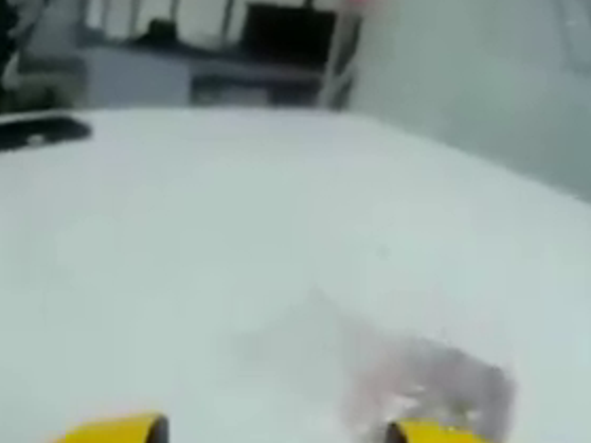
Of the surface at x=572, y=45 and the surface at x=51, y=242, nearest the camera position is the surface at x=51, y=242.
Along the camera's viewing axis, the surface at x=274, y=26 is 124.3 in out.
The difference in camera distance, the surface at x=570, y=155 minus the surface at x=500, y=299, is 69.9 in.
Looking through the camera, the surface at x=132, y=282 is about 9.2 in away.
